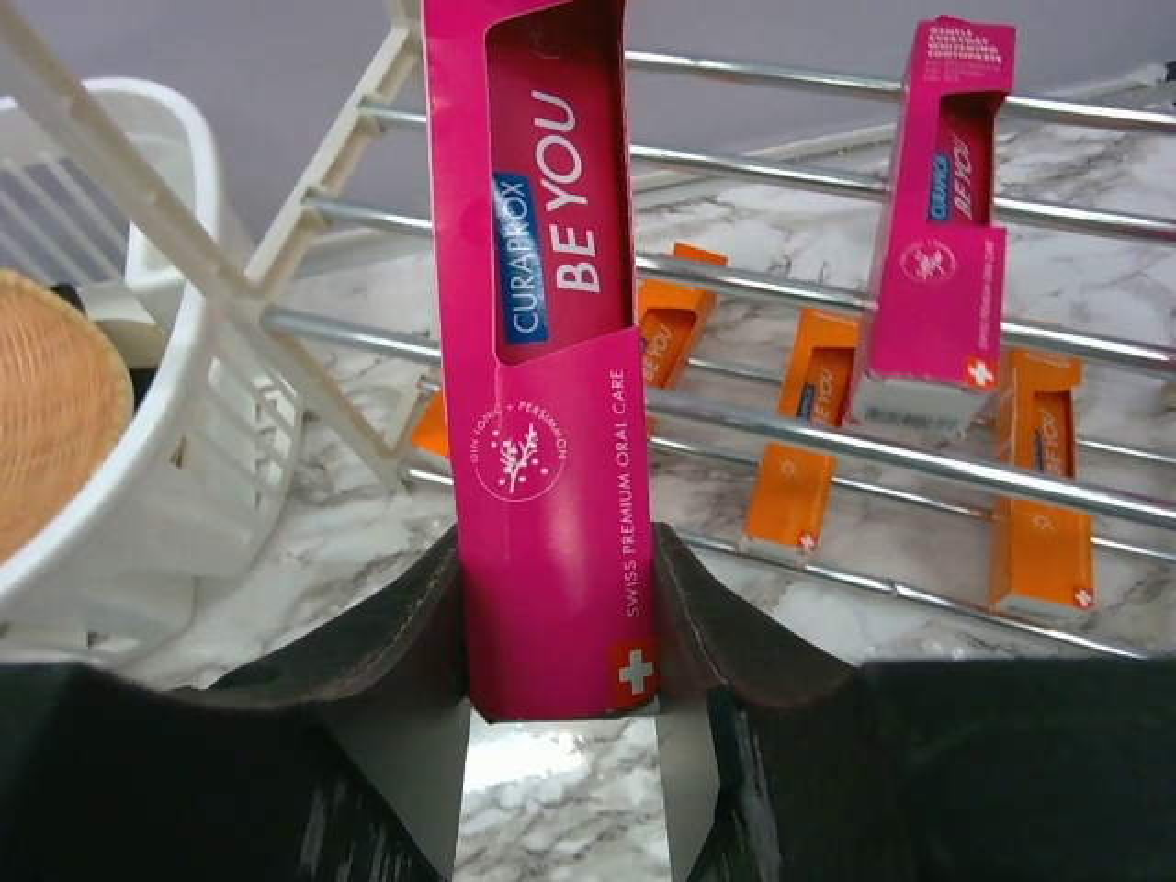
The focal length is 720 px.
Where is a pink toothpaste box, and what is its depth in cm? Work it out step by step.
Pixel: (928, 353)
Endpoints: (883, 219), (1004, 236)
Span in pixels = sqrt((1004 - 883)^2 + (236 - 219)^2) = 122 px
True span ≈ 3.8 cm
Depth = focal length * true span / span in pixels = 720 * 3.8 / 122 = 22.4 cm
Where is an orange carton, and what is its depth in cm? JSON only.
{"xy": [1042, 542], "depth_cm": 34.7}
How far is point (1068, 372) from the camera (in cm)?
38.7
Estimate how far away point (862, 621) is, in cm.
40.1
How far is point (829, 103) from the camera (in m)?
0.538
